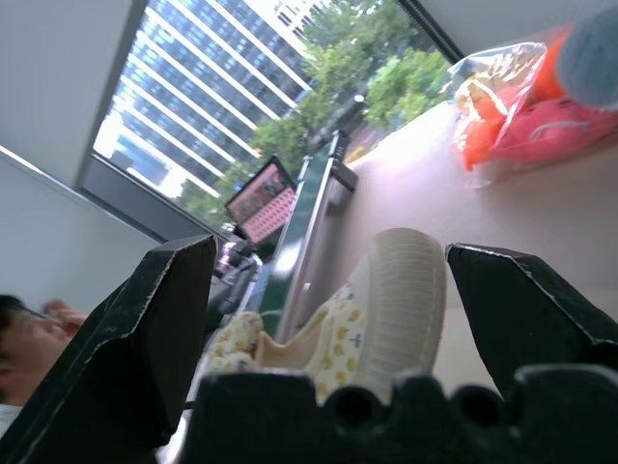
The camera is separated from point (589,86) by 10.2 inches.
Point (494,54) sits 13.9 inches from the camera.
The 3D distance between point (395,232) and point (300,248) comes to 15.0 inches.
